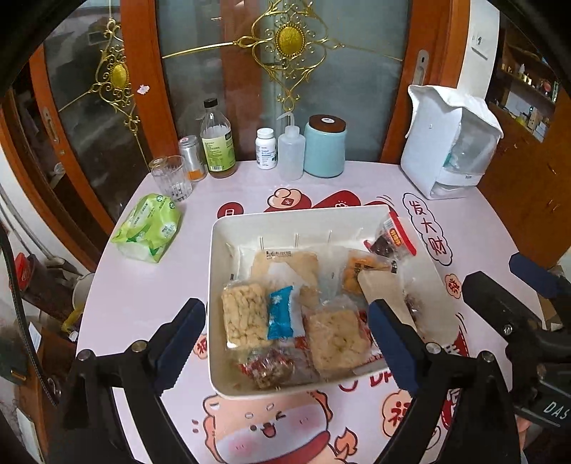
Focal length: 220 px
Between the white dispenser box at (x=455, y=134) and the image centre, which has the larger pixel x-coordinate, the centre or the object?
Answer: the object
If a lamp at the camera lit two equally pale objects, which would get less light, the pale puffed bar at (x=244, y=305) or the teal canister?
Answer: the teal canister
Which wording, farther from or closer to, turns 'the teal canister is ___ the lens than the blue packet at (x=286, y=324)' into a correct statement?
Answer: farther from
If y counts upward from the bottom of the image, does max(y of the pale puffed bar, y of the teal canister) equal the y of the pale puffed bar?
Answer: no
